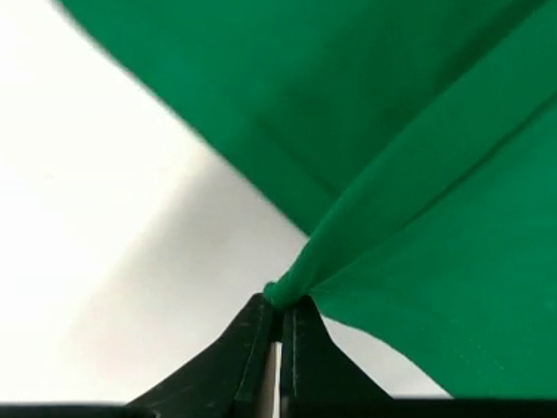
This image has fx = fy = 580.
[request] At which pixel can you see the green t-shirt, and how far away, in inches? Format: JSON
[reply] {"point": [491, 105], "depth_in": 6.2}
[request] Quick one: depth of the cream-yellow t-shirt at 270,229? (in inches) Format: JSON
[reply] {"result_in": null}
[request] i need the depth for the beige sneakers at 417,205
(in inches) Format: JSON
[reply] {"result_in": null}
[request] Say the depth of the point at 21,122. (in inches) Format: JSON
[reply] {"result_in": 8.8}
